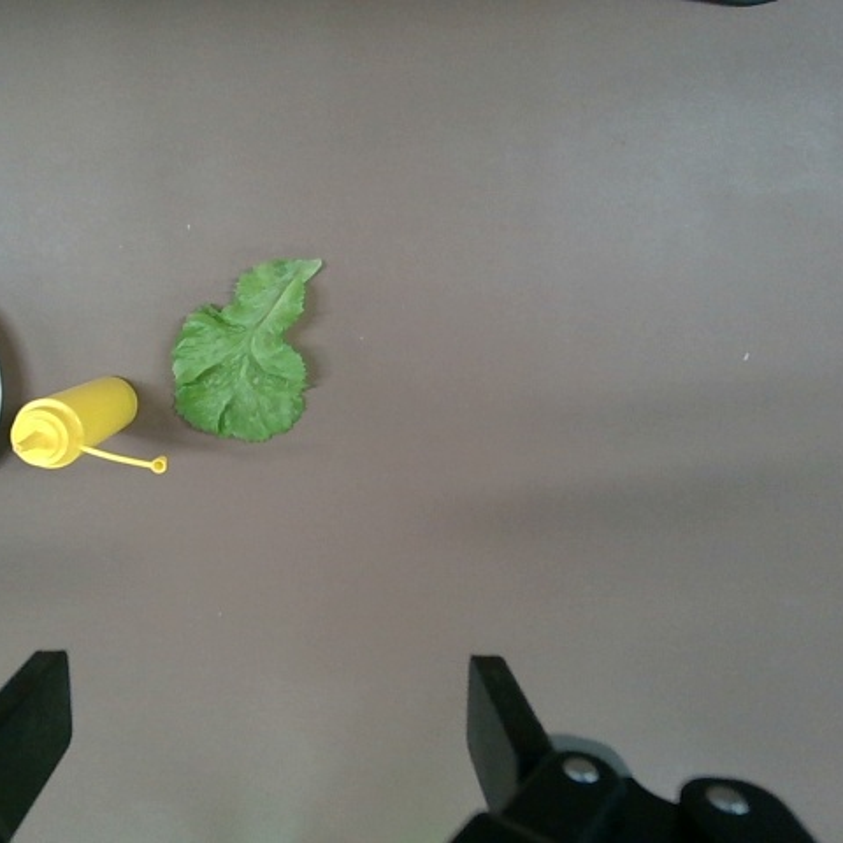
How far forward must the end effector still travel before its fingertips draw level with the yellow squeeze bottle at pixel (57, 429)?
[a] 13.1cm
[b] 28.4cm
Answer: b
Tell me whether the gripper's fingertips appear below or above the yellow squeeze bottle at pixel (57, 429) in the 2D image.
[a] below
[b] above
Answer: a
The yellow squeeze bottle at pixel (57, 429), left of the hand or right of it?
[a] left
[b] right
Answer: a
